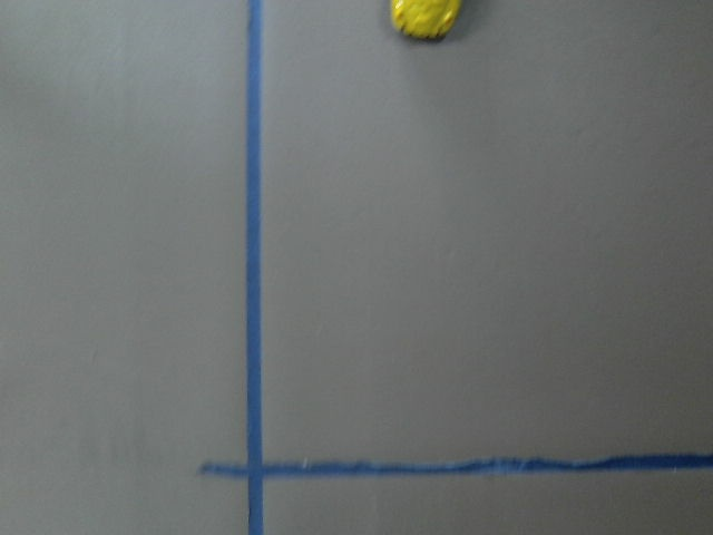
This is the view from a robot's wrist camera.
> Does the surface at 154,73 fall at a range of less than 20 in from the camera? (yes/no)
yes
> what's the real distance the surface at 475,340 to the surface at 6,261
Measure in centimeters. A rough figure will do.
about 33 cm
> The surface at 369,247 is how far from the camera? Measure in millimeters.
about 355 mm
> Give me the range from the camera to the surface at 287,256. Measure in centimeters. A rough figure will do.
about 36 cm
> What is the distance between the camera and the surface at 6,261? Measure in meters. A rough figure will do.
about 0.36 m
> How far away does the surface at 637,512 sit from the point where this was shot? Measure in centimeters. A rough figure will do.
about 34 cm
